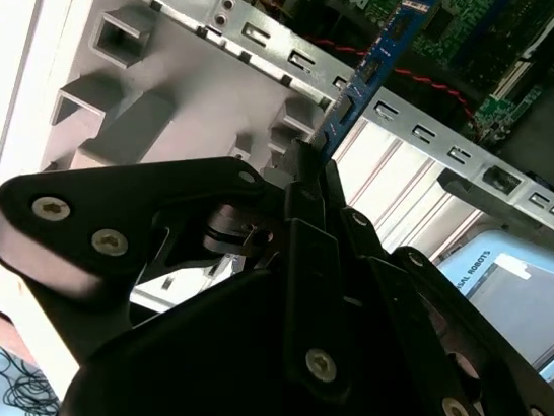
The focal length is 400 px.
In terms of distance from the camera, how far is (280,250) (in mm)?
100

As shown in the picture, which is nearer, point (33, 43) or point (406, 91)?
point (406, 91)

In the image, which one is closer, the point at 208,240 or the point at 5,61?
the point at 208,240

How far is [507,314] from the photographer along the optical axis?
0.45 metres

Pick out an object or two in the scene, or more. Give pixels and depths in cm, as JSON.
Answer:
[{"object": "ram", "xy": [375, 57], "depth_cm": 14.4}]

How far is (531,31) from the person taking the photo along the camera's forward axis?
0.806ft

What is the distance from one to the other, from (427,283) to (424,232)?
12.76 inches

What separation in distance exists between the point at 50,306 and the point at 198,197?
4.1 cm

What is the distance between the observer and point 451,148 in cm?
19.0

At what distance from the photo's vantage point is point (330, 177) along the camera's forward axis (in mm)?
149

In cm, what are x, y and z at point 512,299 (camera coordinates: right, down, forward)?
(25.8, 10.0, 43.6)

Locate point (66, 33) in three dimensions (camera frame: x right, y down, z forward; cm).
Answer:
(-17.2, -14.2, 32.2)

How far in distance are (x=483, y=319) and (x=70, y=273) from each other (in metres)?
0.10

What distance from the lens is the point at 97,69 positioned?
333 millimetres

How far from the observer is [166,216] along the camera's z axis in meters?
0.10

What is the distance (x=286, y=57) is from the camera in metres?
0.17

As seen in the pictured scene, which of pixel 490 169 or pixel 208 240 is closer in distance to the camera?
pixel 208 240

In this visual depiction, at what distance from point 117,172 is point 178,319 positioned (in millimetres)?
41
